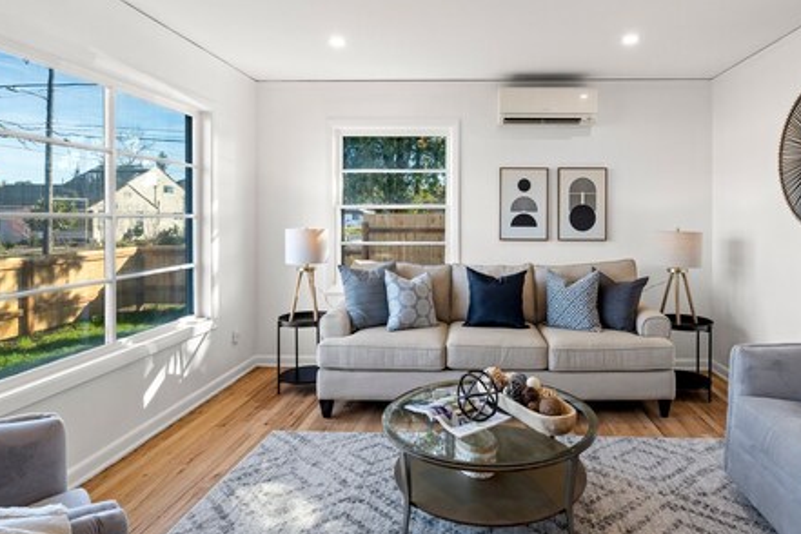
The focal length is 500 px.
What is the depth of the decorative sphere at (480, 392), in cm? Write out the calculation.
Edges: (477, 369), (477, 422)
Real size ~ 24.4 cm
Apparent size = 422 - 369 = 53 px
Distance = focal length * real size / apparent size = 500 * 24.4 / 53 = 230.2 cm
